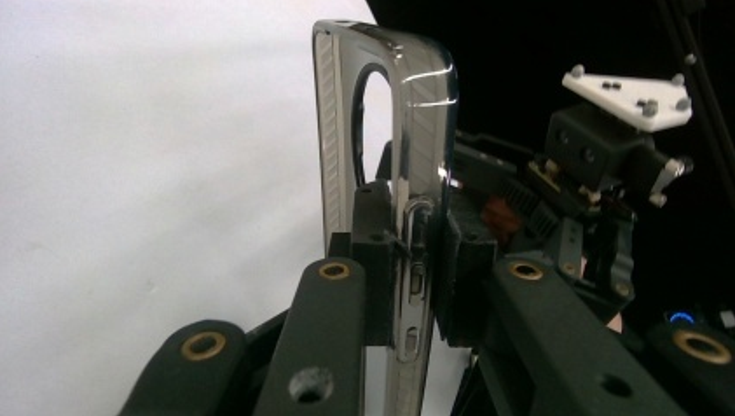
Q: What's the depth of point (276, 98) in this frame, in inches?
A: 11.6in
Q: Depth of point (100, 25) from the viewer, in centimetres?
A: 20.5cm
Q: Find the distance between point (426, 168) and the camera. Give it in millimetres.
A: 77mm
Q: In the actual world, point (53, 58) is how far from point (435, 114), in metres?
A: 0.207m
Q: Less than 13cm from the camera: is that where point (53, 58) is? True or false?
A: false
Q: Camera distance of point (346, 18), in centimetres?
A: 41.3cm
